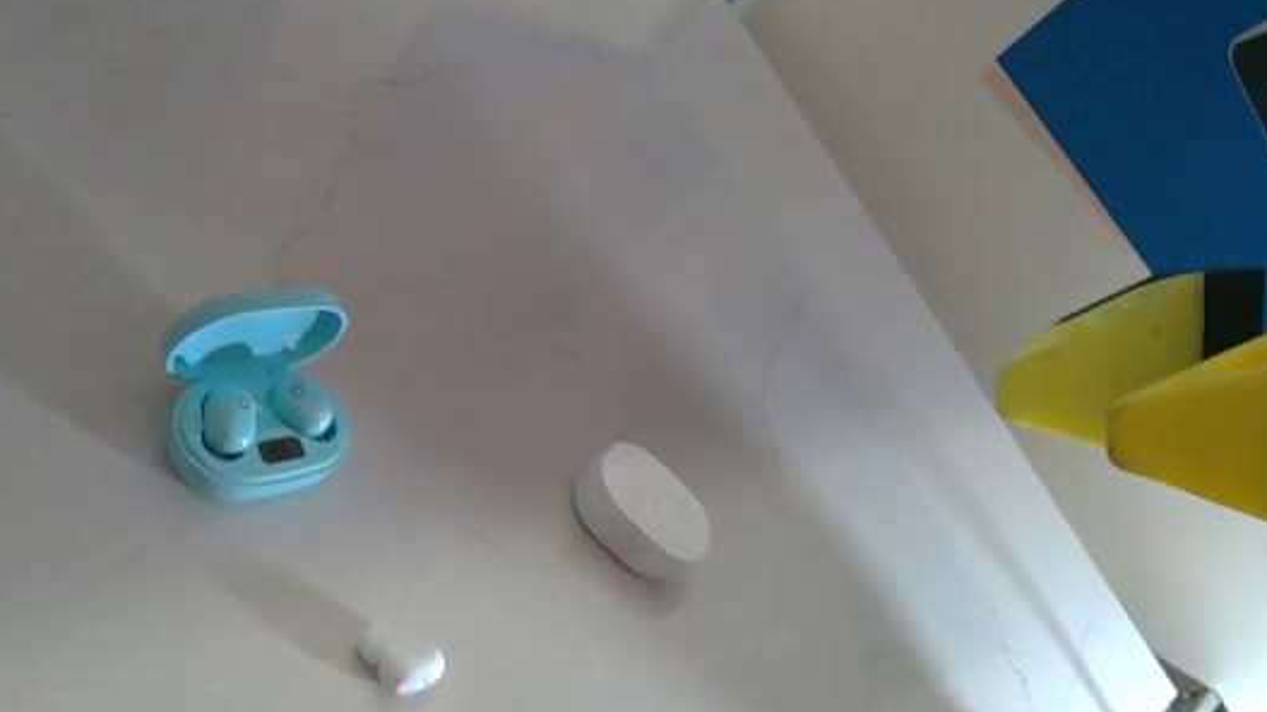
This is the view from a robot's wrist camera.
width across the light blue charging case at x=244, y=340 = 1.8in
